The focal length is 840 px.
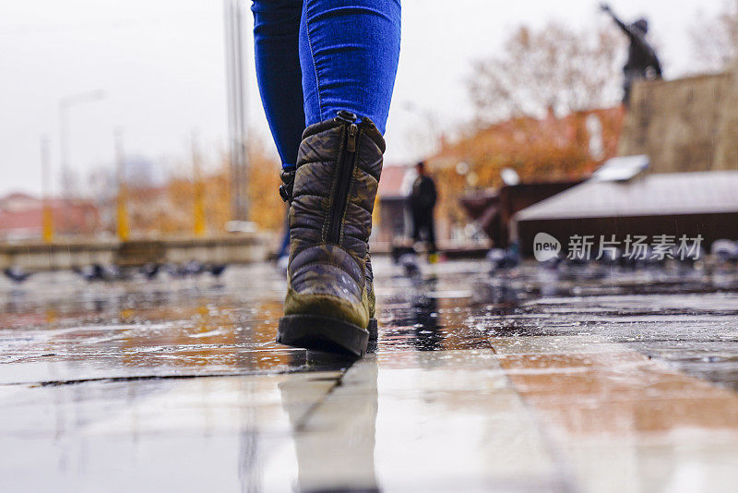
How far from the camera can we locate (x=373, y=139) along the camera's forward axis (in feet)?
6.98

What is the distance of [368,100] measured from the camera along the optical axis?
85.0 inches

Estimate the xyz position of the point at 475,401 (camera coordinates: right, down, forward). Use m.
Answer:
(0.17, 0.25, 1.33)

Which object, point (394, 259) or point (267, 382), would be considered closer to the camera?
point (267, 382)

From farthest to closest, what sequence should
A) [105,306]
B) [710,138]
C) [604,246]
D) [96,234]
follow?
[96,234], [710,138], [604,246], [105,306]

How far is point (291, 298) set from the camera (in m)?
1.96

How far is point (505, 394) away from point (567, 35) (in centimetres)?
3712

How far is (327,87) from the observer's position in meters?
2.15

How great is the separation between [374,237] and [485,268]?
202ft

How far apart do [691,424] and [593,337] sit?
1.07 m

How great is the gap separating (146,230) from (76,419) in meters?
75.7

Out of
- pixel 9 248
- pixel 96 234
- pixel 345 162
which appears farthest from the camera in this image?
pixel 96 234

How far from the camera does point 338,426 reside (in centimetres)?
120

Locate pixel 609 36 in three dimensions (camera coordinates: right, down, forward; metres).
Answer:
(10.26, -8.96, 35.72)

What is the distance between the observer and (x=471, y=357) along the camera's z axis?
1816 mm

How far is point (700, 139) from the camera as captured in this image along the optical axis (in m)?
15.2

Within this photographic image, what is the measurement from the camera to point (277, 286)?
7227 millimetres

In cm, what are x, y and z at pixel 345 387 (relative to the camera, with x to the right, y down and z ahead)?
(-4, 26, 153)

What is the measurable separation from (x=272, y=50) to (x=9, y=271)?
10415 mm

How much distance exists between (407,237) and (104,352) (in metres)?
15.6

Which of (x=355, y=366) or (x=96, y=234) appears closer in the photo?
(x=355, y=366)

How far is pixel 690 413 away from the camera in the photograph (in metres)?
1.15
